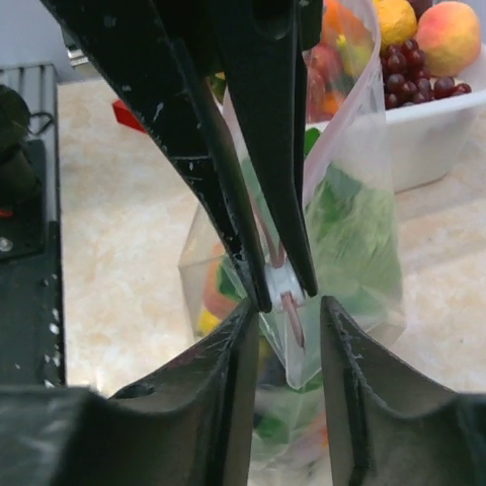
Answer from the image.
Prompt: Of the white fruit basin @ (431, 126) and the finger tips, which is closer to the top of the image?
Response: The white fruit basin @ (431, 126)

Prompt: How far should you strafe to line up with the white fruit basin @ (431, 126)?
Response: Right 14.0 centimetres

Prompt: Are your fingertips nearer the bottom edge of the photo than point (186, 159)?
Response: Yes

